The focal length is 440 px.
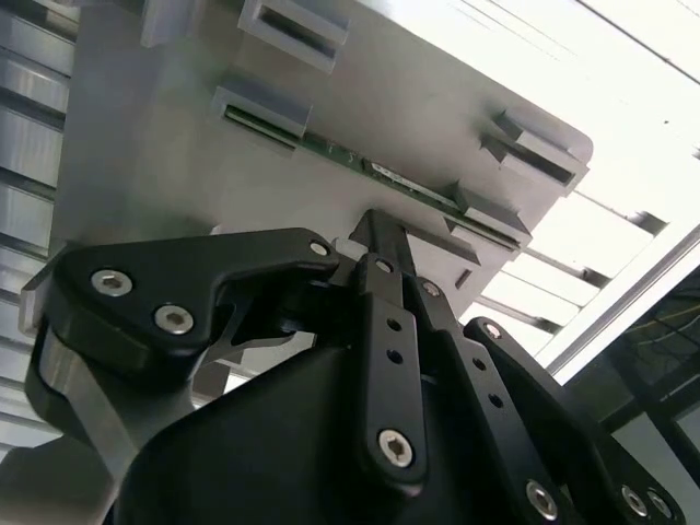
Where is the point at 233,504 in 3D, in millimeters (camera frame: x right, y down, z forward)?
(-15, 31, 54)

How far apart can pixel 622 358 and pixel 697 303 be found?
261mm

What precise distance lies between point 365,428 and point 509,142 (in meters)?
0.16

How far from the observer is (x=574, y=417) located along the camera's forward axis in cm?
9.7

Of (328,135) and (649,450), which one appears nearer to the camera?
(328,135)

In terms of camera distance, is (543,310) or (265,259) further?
(543,310)

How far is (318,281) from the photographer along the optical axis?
0.12 metres

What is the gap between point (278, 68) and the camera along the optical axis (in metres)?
0.17

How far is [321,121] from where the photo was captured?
0.19 meters

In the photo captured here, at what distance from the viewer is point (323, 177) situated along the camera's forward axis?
20.0 centimetres

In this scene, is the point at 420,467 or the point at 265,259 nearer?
the point at 420,467

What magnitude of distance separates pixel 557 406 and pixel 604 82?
153 millimetres

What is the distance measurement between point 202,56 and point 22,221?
133 mm

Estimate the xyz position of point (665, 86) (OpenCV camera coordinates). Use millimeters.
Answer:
(138, -75, 187)

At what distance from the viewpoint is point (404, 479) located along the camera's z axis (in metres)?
0.06

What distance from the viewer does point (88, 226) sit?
0.21m

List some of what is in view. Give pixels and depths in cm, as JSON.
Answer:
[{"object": "point", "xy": [378, 224], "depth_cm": 16.4}]

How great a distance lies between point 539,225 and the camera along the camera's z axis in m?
0.22
